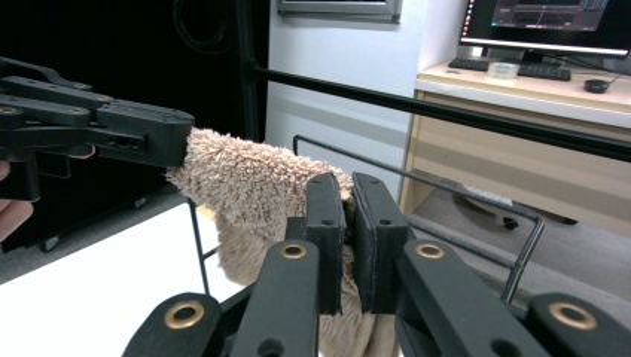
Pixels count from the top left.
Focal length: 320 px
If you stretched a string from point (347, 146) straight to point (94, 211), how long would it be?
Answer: Around 1.23 m.
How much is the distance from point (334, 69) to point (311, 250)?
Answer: Around 1.49 m.
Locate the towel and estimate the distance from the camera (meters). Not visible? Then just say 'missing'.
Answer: (246, 179), 0.15 m
